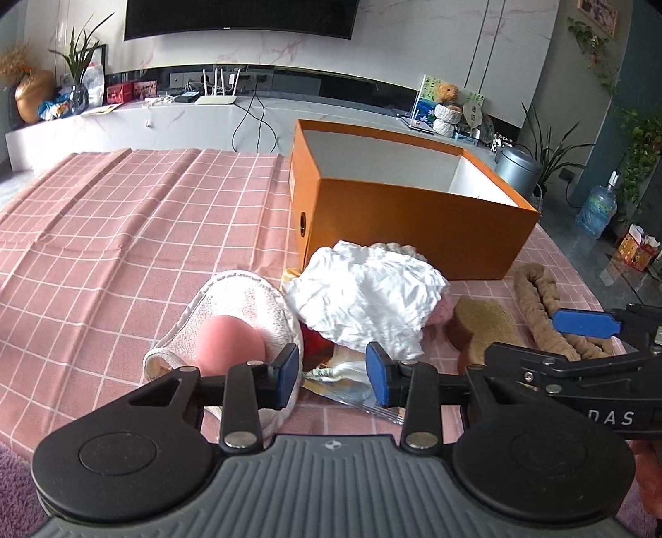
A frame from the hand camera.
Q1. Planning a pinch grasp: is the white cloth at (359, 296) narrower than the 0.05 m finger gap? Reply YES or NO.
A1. NO

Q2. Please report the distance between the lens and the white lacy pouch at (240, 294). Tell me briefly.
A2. Maybe 0.247 m.

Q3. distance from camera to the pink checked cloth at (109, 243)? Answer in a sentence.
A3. I'd estimate 0.309 m.

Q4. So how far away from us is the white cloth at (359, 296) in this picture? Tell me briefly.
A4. About 0.227 m from the camera.

